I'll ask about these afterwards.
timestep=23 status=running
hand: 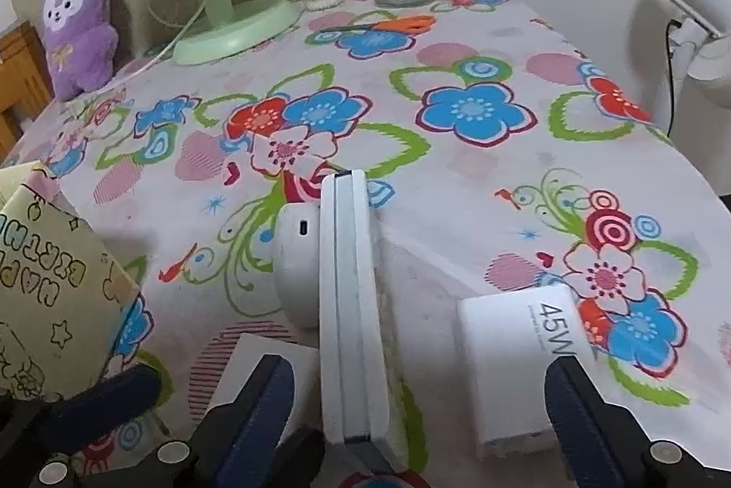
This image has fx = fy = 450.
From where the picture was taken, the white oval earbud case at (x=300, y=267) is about 16.4 cm away.
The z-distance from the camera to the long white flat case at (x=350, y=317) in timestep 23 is 14.4 cm.
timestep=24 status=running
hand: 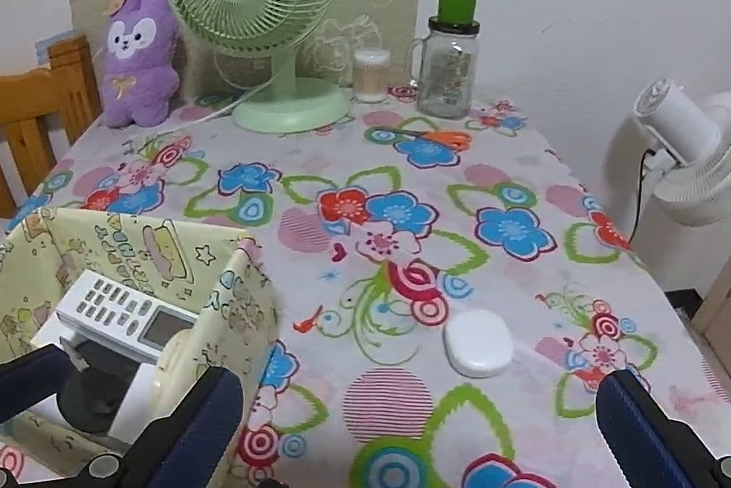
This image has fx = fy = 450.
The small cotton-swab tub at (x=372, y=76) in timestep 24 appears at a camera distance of 62.6 cm.
